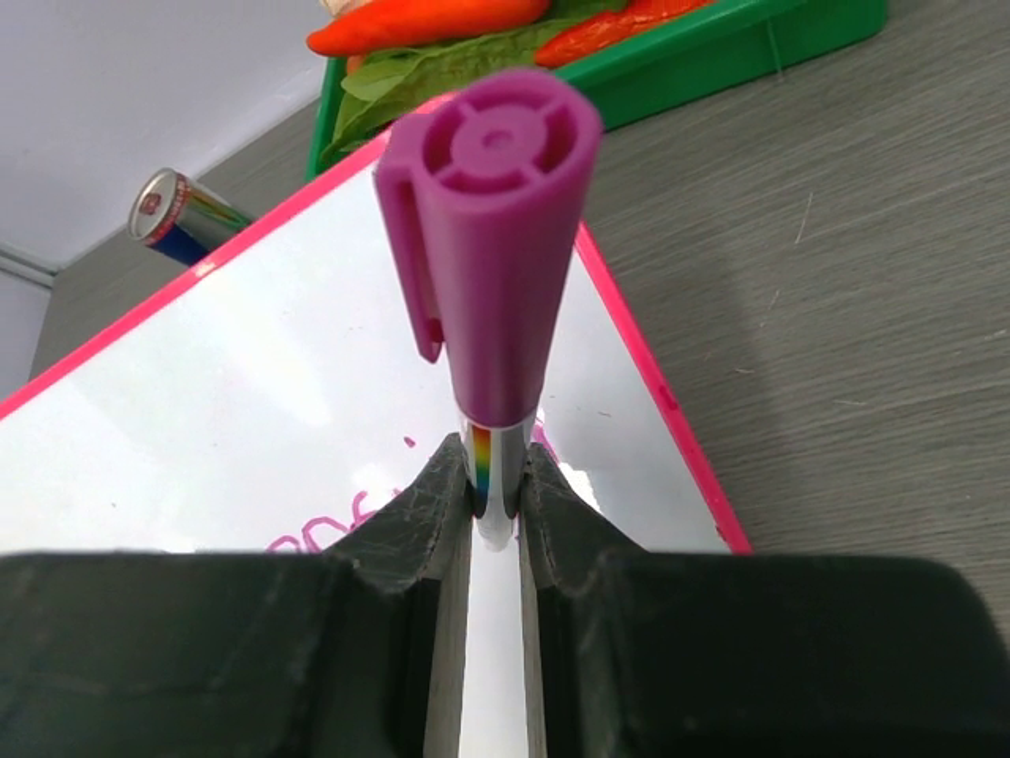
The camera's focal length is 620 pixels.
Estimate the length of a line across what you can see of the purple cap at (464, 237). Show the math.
True size ≈ 1.4 cm
Edge pixels: (384, 218), (569, 262)
Size in pixels = √((569 - 384)² + (262 - 218)²) = 190 px
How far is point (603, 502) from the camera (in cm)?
19.1
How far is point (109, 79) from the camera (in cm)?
59.3
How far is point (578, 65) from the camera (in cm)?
32.7
